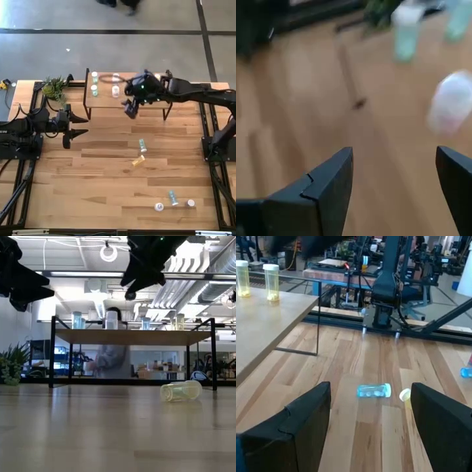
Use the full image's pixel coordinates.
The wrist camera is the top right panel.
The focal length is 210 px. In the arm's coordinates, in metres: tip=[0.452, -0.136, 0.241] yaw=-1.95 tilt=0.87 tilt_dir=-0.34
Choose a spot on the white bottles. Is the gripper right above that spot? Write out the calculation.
White bottles: at (452, 100)
Spot straight below the gripper: (393, 208)
Offset right in the image ≈ 0.048 m
Offset up in the image ≈ 0.059 m
Image right, in the arm's axes = (cos(yaw), sin(yaw)) = (cos(-1.95), sin(-1.95)) = (-0.370, -0.929)
Image up, in the arm's axes = (-sin(yaw), cos(yaw)) = (0.929, -0.370)
Move = offset right × image right + offset up × image up = 0.048 × (-0.370, -0.929) + 0.059 × (0.929, -0.370) = (0.037, -0.066) m
Goal = tip + move = (0.452, -0.136) + (0.037, -0.066) = (0.489, -0.202) m
Length of the move = √(0.037² + (-0.066)²) = 0.076 m
Lined up (within 0.02 m)? 0.076 ≥ 0.02, so no
